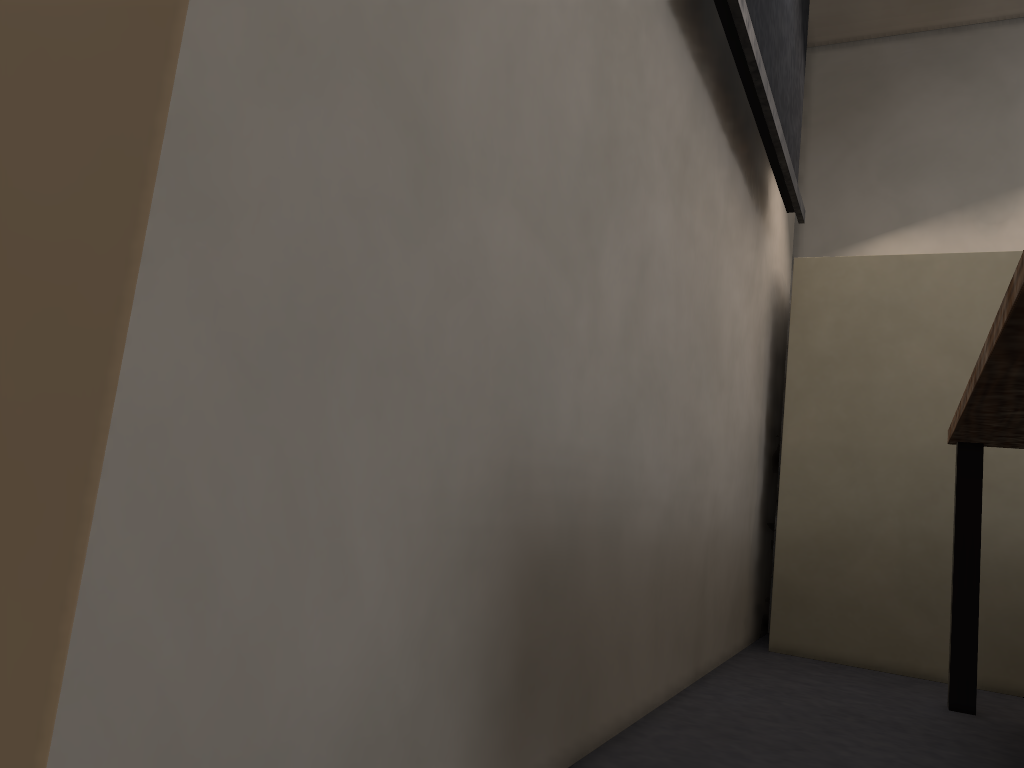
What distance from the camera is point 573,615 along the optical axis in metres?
1.223

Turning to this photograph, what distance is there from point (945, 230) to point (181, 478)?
3208 mm

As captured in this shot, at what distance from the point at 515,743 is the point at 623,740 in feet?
1.434

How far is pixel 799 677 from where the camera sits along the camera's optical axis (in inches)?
87.23

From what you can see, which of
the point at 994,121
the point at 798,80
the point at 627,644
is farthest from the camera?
the point at 994,121

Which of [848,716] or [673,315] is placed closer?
[673,315]

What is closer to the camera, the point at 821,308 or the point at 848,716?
the point at 848,716

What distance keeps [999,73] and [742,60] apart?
6.209 feet

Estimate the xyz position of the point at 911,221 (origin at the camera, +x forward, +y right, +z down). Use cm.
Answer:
(311.2, 156.4, -63.6)

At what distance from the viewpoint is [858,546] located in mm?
2557

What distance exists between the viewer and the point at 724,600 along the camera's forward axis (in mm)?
2282

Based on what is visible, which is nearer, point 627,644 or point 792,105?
point 627,644

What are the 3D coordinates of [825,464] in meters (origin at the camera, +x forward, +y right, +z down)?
(2.644, 1.043, 0.268)

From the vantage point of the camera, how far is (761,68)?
71.49 inches

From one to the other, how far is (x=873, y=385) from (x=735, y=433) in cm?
62.6

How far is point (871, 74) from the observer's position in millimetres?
3280

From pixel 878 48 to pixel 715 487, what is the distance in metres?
2.256

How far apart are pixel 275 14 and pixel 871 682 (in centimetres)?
234.2

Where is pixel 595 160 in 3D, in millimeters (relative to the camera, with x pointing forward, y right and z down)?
(1232, 129, -346)

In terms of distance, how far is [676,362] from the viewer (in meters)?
1.709

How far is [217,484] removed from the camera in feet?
1.896

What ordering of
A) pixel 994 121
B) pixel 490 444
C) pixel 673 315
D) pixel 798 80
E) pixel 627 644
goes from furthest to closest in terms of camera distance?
1. pixel 994 121
2. pixel 798 80
3. pixel 673 315
4. pixel 627 644
5. pixel 490 444

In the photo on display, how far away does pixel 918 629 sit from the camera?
244.5cm
